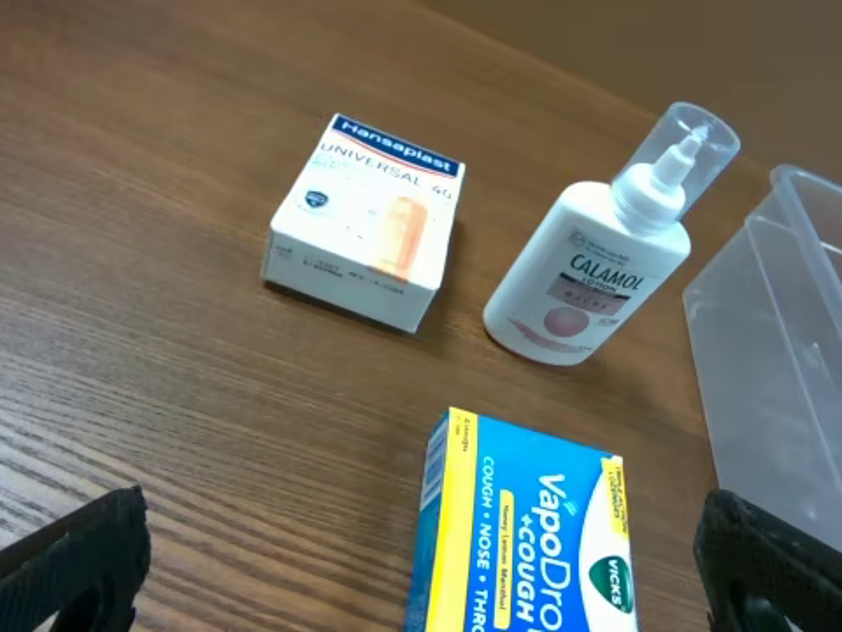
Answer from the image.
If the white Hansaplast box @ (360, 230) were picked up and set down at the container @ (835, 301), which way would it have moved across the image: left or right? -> right
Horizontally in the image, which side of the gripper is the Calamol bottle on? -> right
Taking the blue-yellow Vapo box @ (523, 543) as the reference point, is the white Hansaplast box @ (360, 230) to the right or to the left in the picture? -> left
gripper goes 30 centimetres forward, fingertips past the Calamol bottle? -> yes
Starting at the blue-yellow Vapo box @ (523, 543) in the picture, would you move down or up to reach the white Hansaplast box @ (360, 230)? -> up
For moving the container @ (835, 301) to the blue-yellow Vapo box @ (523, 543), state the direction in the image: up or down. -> down
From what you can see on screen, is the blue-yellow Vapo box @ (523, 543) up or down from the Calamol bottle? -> down
